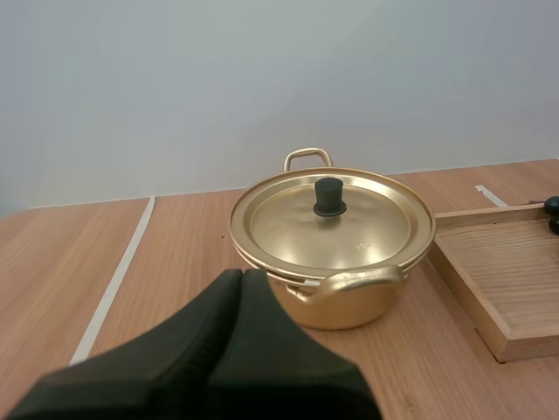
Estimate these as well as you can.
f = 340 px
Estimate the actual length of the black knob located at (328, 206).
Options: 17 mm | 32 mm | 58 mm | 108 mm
32 mm
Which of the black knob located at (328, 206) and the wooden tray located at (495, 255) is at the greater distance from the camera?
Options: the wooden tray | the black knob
the wooden tray
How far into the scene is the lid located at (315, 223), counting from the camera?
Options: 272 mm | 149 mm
272 mm
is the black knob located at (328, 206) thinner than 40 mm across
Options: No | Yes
Yes
